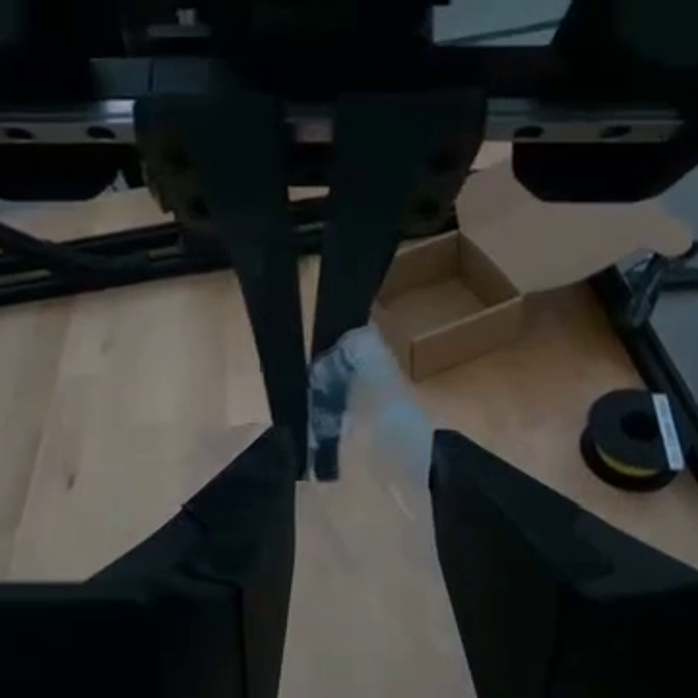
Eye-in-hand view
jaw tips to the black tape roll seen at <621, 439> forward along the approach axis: 29.3 cm
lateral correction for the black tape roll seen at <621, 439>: right
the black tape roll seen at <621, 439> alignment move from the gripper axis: 21.7 cm to the right / 15.6 cm down
